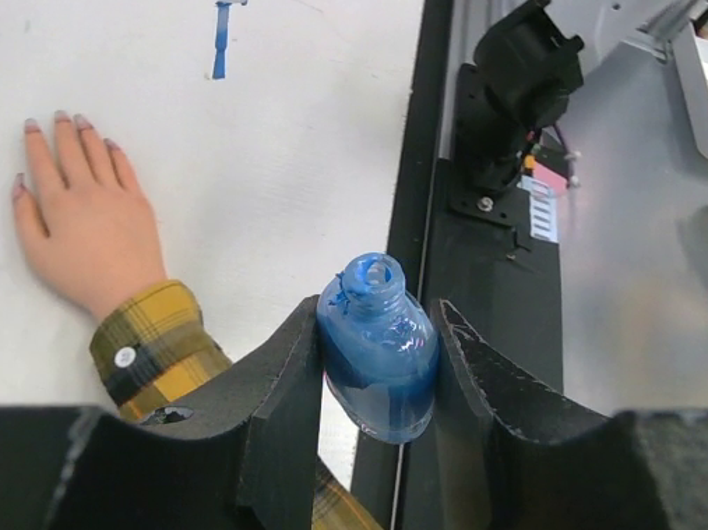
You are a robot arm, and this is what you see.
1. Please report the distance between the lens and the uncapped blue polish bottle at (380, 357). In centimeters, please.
Approx. 12 centimeters.
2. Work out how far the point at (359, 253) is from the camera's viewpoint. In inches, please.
Approx. 18 inches.
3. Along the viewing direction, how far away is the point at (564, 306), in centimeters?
Approx. 49 centimeters.
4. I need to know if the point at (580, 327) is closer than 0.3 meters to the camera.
No.
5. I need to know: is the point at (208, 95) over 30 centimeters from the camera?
Yes.
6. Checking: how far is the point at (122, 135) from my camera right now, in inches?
Approx. 18 inches.
